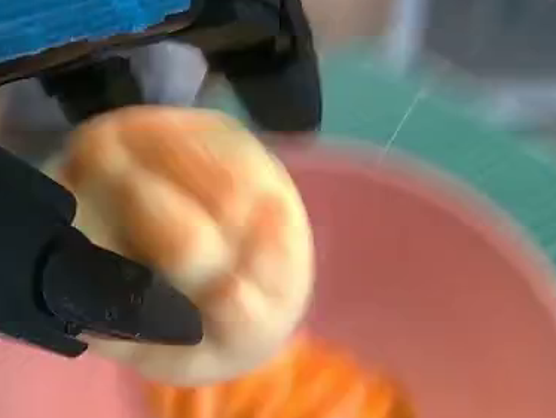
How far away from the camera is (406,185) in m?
0.243

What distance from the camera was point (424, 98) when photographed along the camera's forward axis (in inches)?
17.59

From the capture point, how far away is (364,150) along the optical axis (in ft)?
1.350

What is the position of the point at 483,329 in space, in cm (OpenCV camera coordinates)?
(7.3, 4.3, 22.3)

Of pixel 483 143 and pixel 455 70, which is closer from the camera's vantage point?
pixel 483 143

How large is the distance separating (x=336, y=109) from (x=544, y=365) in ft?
0.928

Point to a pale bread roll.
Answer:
(186, 229)

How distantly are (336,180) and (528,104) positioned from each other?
3.447ft

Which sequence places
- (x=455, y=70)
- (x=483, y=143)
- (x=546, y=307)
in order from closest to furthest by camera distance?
(x=546, y=307) → (x=483, y=143) → (x=455, y=70)

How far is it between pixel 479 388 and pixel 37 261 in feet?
0.590

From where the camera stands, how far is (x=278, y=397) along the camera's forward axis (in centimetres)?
20.8

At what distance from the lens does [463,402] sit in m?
0.223

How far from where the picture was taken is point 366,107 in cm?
44.7

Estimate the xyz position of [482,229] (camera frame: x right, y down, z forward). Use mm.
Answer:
(74, 7, 225)

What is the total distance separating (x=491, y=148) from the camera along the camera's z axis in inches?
15.89

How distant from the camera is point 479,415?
0.706 feet

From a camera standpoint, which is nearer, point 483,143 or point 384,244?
point 384,244

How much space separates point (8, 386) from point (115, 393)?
0.049m
